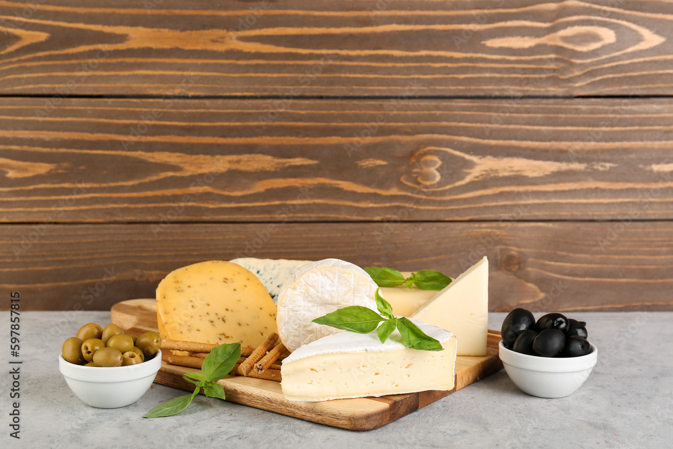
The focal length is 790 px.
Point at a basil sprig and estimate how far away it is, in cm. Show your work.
Position in the image: (384, 330)
Edges: (315, 318), (441, 344)
Apparent span = sqrt((441 - 315)^2 + (344 - 318)^2) = 129 px
Physical span: about 10.4 cm
Distance from the camera = focal length * physical span / apparent span = 790 * 10.4 / 129 = 63.7 cm
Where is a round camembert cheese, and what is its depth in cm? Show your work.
Position in the image: (320, 299)
Edges: (278, 328), (362, 269)
Apparent span = sqrt((362 - 278)^2 + (328 - 269)^2) = 103 px
Physical span: about 9.0 cm
Distance from the camera = focal length * physical span / apparent span = 790 * 9.0 / 103 = 69.0 cm
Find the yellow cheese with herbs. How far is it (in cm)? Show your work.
Position in the image: (215, 305)
Edges: (157, 298), (275, 313)
Apparent span = sqrt((275 - 157)^2 + (313 - 298)^2) = 119 px
Physical span: about 11.4 cm
Distance from the camera = focal length * physical span / apparent span = 790 * 11.4 / 119 = 75.7 cm
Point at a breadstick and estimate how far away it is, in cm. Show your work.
Position in the image: (235, 370)
Edges: (161, 357), (280, 377)
Apparent span = sqrt((280 - 161)^2 + (377 - 357)^2) = 121 px
Physical span: about 10.5 cm
Distance from the camera = focal length * physical span / apparent span = 790 * 10.5 / 121 = 68.6 cm
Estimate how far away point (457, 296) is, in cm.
73.1
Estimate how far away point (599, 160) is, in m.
0.958
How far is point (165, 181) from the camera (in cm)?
94.6
